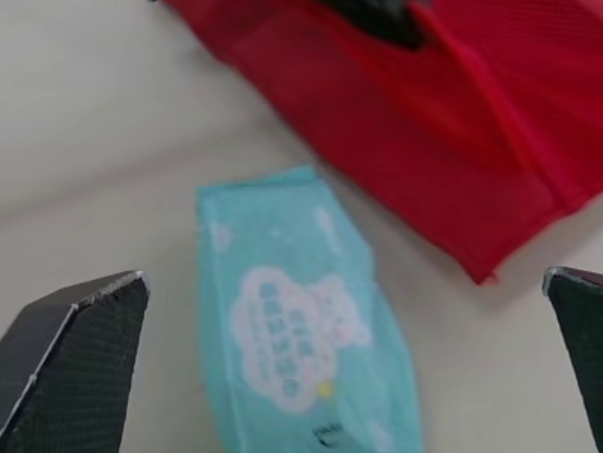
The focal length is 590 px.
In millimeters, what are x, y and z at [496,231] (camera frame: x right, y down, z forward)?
(62, 2, 189)

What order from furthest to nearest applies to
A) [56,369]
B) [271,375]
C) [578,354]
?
[271,375] > [578,354] > [56,369]

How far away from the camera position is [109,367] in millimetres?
81

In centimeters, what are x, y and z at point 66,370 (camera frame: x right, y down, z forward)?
(-2.8, 1.7, 6.8)

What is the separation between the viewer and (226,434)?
0.425 ft

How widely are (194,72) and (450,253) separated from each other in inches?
4.70

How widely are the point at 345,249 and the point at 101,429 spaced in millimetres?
96

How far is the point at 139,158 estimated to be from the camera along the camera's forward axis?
0.201m

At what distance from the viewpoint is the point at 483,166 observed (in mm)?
202

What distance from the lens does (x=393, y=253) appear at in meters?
0.186

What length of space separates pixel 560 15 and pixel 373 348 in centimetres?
19.2

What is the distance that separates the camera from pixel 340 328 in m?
0.145

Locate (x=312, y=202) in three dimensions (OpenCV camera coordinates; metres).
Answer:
(0.003, -0.007, 0.170)

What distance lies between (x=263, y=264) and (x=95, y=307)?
79 mm

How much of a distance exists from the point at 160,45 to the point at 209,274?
12.3 centimetres

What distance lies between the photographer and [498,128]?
20.2cm

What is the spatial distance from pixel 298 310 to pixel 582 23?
0.644 feet

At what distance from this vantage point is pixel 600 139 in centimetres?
22.2

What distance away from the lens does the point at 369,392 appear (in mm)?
137

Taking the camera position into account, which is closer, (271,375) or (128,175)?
(271,375)

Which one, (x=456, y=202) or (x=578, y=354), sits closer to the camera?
(x=578, y=354)

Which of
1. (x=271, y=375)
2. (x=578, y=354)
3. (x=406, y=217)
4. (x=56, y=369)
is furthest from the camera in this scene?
(x=406, y=217)

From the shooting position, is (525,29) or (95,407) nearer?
(95,407)
